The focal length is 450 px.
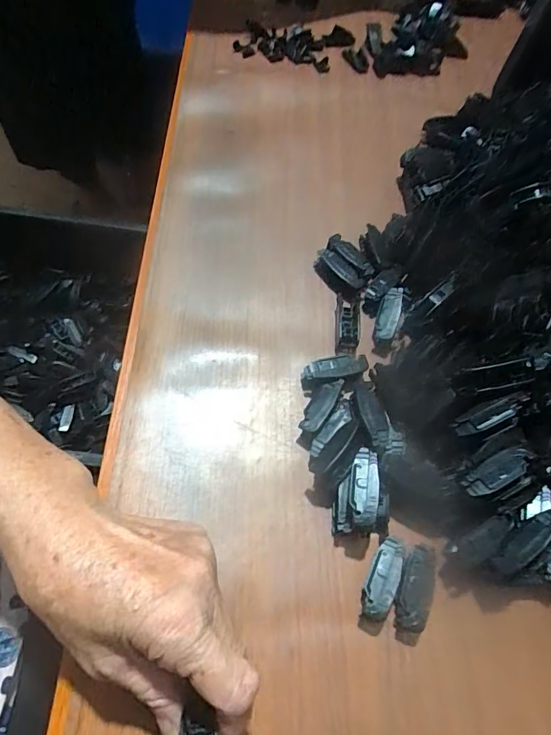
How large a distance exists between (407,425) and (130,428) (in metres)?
0.190

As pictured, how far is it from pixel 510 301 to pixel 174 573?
0.275 metres

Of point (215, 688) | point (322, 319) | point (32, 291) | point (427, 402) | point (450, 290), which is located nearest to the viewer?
point (215, 688)

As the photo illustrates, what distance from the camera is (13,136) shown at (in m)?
0.997

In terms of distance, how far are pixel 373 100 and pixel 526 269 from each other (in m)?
0.341

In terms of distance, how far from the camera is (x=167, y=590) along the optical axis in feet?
0.632

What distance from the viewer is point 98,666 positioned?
195mm

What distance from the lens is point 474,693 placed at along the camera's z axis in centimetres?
26.1

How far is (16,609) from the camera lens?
1.098ft

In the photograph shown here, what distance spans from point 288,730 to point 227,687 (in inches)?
3.55

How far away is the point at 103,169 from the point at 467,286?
1.020 meters

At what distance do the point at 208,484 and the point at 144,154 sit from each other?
92.0 cm

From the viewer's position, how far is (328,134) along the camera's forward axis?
19.51 inches

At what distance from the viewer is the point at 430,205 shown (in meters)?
0.395

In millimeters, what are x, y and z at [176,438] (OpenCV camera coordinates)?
(-69, 49, 310)

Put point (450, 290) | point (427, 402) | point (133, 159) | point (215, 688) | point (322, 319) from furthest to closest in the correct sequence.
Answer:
point (133, 159)
point (322, 319)
point (450, 290)
point (427, 402)
point (215, 688)

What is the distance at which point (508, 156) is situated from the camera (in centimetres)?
43.0

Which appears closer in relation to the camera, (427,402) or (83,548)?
(83,548)

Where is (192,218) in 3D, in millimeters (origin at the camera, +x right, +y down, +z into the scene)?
(-77, -137, 411)

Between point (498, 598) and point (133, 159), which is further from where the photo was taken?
point (133, 159)

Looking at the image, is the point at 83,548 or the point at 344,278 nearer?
the point at 83,548

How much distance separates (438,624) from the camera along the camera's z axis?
0.274m

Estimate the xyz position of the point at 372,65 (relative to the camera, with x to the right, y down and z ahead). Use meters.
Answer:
(0.124, -0.385, 0.570)
